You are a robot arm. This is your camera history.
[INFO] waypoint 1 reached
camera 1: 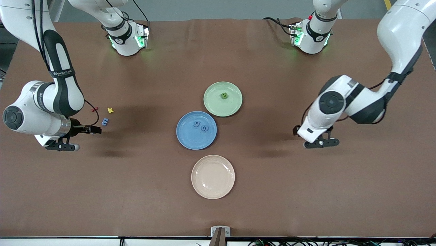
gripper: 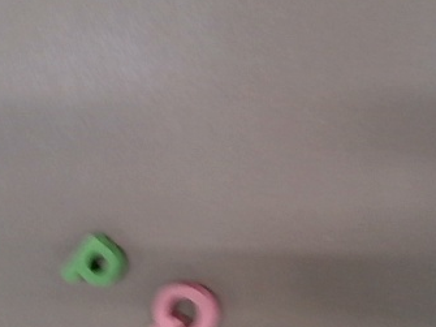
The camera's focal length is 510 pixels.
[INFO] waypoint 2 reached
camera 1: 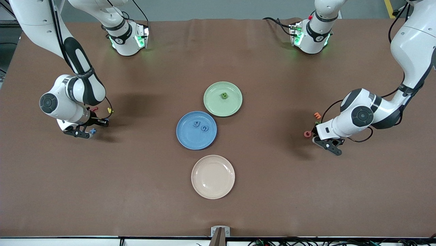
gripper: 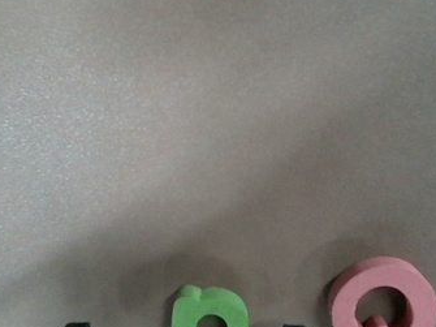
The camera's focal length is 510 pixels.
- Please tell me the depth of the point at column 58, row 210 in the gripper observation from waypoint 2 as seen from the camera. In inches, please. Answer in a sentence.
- I'd estimate 6.1 in.
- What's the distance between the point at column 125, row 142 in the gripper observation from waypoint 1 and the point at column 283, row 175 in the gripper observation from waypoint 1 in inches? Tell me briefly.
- Around 3.3 in.
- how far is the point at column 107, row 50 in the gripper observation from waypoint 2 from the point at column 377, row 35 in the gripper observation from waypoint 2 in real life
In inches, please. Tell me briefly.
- Roughly 3.1 in in a straight line.
